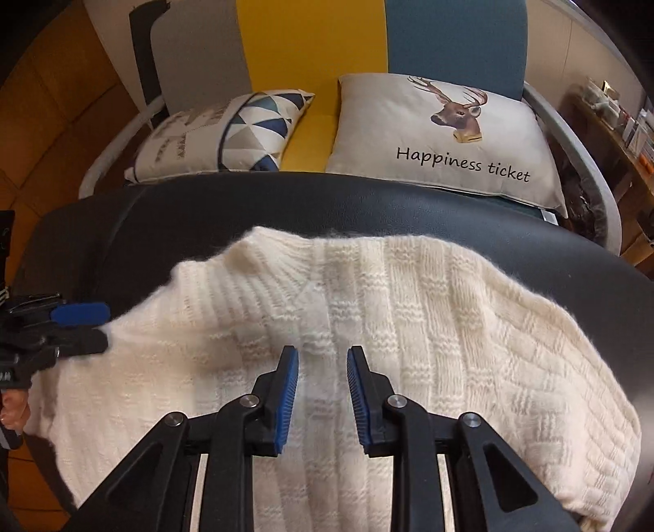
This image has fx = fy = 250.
Input: Locate a cream knit sweater with one point. Write unknown for anything that's not in the picture.
Output: 409,327
Input: How far is the spot at pixel 406,367 from where the picture was taken in centimetres?
Output: Approximately 12.8 cm
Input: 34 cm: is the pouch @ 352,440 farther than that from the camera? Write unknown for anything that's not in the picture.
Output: unknown
Input: What's the spatial distance between the deer pillow @ 442,134 and the spot at pixel 285,240 in centimetres? Write unknown for anything that's not in the picture.
Output: Approximately 40.1 cm
